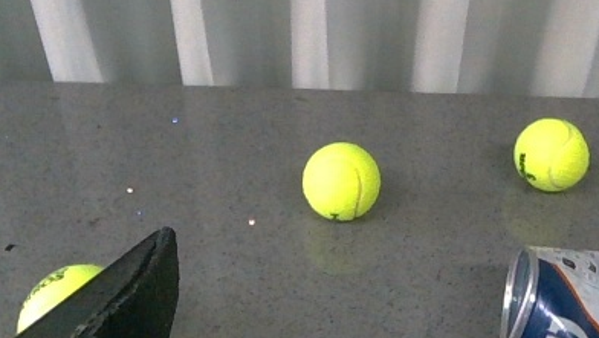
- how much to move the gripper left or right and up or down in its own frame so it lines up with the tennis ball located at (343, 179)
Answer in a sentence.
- It's 0.026 m to the left and 0.220 m down.
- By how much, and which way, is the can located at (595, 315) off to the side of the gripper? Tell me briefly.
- Just about 0.129 m to the right.
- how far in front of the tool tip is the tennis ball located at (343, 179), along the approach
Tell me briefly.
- The tennis ball located at (343, 179): 0.337 m.
